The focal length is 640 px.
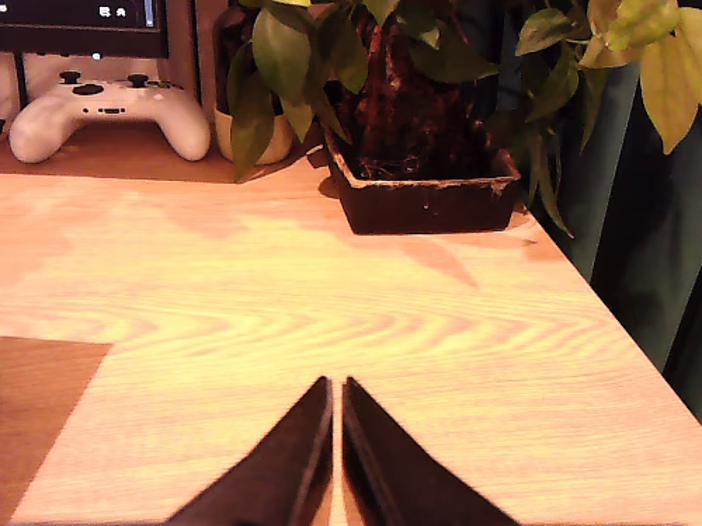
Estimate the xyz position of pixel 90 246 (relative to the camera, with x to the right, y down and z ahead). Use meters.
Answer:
(-0.173, -0.011, 0.418)

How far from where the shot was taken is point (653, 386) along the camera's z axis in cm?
34.1

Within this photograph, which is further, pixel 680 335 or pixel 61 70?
pixel 680 335

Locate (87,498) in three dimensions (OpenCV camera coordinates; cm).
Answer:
(-10.7, 9.7, 25.9)

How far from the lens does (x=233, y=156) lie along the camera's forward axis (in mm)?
499

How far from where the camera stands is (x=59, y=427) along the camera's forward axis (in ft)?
0.95

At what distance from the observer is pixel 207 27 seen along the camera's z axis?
0.51m

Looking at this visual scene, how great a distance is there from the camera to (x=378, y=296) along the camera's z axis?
15.45 inches

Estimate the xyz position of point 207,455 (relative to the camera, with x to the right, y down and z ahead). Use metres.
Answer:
(-0.064, 0.085, 0.282)

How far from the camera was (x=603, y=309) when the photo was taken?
39.6 centimetres

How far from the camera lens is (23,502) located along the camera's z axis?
255 millimetres

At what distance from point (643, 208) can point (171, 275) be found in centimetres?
45.0

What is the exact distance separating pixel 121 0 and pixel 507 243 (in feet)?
0.98

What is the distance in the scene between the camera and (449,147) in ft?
1.66

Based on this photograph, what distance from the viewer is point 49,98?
523 millimetres

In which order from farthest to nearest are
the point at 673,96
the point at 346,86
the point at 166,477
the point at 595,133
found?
the point at 595,133, the point at 346,86, the point at 673,96, the point at 166,477

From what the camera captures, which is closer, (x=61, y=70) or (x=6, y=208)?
(x=6, y=208)

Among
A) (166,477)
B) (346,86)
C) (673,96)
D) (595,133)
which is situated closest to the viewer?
(166,477)

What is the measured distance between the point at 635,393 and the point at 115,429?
0.26 m

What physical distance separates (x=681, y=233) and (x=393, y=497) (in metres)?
0.61

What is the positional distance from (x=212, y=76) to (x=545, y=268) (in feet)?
1.01

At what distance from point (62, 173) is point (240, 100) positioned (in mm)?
161

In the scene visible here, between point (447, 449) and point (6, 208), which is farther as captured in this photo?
point (6, 208)
